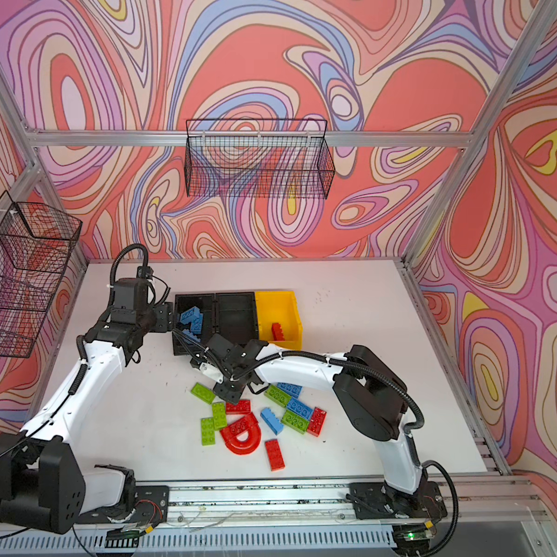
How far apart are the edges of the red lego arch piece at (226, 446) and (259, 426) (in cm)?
9.3
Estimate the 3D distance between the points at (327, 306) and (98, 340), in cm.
77.5
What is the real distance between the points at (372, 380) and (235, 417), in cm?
42.0
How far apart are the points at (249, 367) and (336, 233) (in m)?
0.741
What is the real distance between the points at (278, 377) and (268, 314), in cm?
45.3
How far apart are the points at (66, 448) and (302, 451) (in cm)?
58.6
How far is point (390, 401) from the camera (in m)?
0.527
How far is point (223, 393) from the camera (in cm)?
81.4
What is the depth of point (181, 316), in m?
1.054
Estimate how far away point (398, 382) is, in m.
0.546
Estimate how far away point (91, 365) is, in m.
0.523
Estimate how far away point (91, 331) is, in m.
0.585
